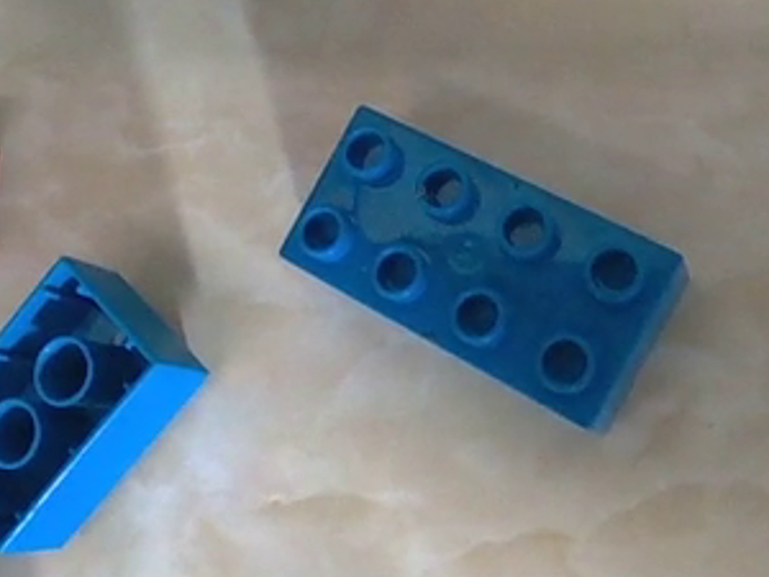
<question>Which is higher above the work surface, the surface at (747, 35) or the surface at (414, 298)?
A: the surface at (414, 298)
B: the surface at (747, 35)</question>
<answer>A</answer>
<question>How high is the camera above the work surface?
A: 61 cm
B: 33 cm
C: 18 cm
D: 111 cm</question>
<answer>C</answer>
